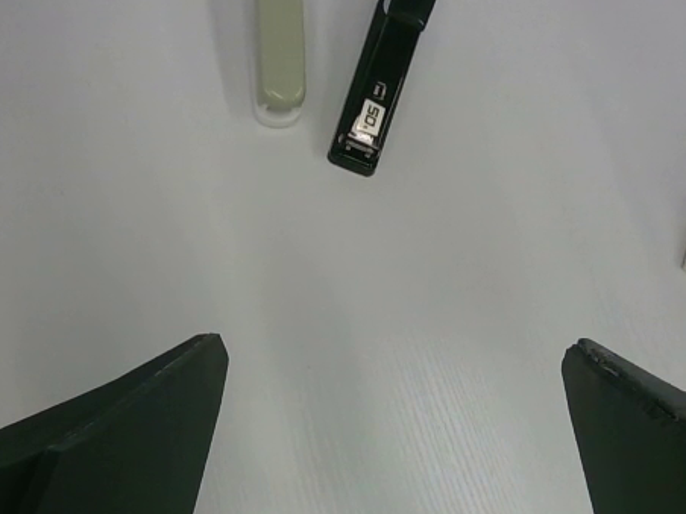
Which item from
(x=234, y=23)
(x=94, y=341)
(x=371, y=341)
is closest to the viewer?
(x=94, y=341)

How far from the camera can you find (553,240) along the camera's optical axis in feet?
1.33

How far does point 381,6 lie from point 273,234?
0.615ft

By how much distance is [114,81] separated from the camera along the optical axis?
0.37m

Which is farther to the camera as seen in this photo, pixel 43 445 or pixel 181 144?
pixel 181 144

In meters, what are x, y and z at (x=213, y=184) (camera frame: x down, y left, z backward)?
(-0.043, 0.077, -0.364)

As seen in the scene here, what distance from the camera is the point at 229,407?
1.070 ft

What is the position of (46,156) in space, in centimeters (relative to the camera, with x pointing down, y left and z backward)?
(-5.6, 16.6, -34.6)

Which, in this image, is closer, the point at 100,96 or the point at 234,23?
the point at 100,96

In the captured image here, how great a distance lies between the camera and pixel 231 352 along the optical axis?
0.34m

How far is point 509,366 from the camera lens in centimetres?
36.9

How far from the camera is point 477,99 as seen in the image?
42.7cm

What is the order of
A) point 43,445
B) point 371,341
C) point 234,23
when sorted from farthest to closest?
point 234,23
point 371,341
point 43,445

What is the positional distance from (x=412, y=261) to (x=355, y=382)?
85 mm

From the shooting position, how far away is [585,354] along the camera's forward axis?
0.13m

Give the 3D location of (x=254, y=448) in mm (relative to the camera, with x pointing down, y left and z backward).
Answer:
(104, 48, -322)

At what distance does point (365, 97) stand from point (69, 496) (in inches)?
12.20

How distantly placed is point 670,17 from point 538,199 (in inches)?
9.61

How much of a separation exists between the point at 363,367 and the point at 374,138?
0.14 meters

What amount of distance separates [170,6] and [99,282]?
0.615 feet

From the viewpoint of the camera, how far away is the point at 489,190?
40.6 centimetres

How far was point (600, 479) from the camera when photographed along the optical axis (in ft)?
0.39
